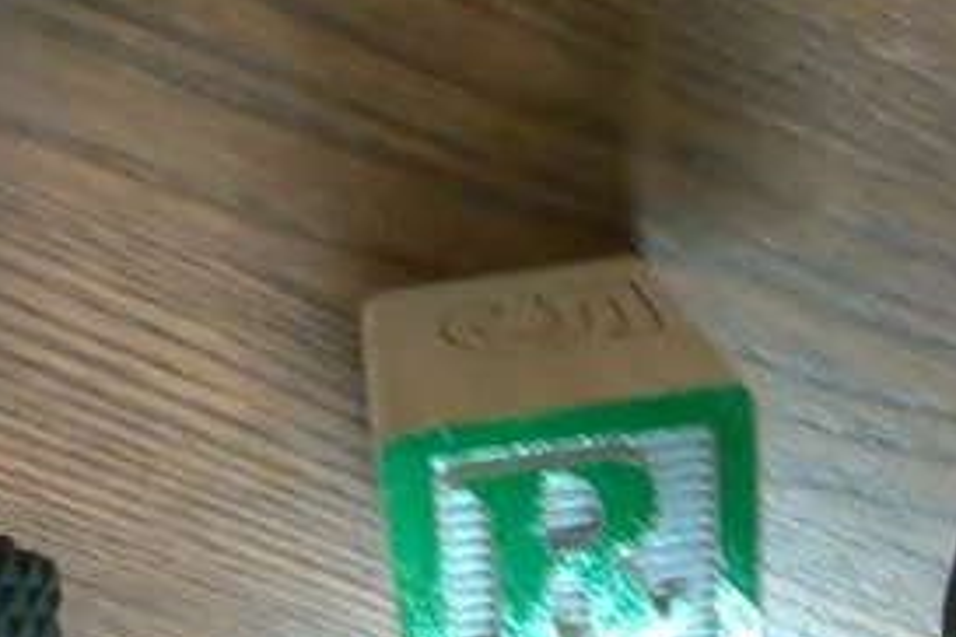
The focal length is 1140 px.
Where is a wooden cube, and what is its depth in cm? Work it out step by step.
Position in the image: (558, 404)
Edge pixels: (390, 523), (755, 473)
Size in the image = √((755 − 390)² + (523 − 473)²) = 368 px
Real size ≈ 2.9 cm
Depth = focal length × real size / size in the image = 1140 × 2.9 / 368 = 9.0 cm
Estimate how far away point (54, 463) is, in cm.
11.8
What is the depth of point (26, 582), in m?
0.09
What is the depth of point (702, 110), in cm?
11.7
